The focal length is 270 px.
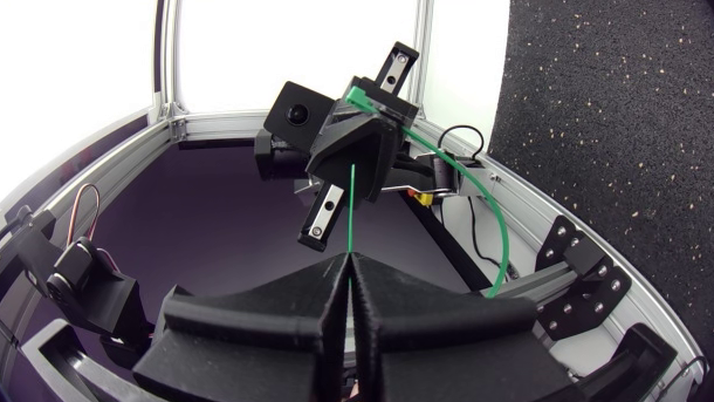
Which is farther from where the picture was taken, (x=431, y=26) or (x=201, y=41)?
(x=431, y=26)

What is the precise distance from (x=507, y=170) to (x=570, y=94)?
189 mm

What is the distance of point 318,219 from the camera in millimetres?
181

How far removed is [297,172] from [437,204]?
0.53 m

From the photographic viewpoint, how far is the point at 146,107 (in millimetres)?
511

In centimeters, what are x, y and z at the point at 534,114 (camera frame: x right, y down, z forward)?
(29.6, -14.0, 35.4)

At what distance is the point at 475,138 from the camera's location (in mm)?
536

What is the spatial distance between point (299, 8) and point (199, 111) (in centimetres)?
41.8

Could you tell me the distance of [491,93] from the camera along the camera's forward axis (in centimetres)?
46.6

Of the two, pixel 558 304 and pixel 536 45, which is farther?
pixel 536 45

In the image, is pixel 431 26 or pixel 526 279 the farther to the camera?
pixel 431 26

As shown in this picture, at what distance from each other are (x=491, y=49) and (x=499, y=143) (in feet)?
0.67

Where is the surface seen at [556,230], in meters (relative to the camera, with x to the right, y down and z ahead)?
(0.284, 0.045, 0.300)

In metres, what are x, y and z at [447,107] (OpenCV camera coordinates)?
(0.236, -0.241, 0.632)

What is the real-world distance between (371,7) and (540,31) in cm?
50.9

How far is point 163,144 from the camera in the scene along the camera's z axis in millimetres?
576

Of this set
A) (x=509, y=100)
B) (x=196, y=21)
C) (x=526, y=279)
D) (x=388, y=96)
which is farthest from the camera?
(x=196, y=21)

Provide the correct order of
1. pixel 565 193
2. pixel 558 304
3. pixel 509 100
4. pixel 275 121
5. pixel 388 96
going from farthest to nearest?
1. pixel 509 100
2. pixel 565 193
3. pixel 558 304
4. pixel 275 121
5. pixel 388 96

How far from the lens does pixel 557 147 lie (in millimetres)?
316

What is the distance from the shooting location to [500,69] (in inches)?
16.69

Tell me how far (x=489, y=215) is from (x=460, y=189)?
110mm

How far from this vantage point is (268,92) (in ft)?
2.27

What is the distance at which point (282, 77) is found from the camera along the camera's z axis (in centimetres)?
68.2
